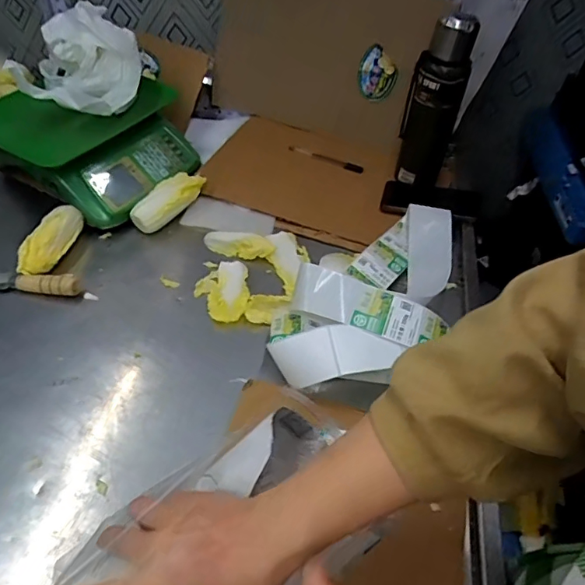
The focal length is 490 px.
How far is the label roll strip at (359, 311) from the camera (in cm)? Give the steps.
Opposite edges: (266, 348), (451, 249)
Physical span ≈ 28.2 cm
Span in the image = √((451 - 266)² + (348 - 249)²) = 210 px
Distance from the camera = focal length × physical span / span in the image = 490 × 28.2 / 210 = 65.8 cm
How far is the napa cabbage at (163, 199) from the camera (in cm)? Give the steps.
Opposite edges: (137, 228), (198, 174)
Physical span ≈ 13.0 cm
Span in the image = √((198 - 137)² + (228 - 174)²) = 81 px
Distance from the camera = focal length × physical span / span in the image = 490 × 13.0 / 81 = 78.6 cm
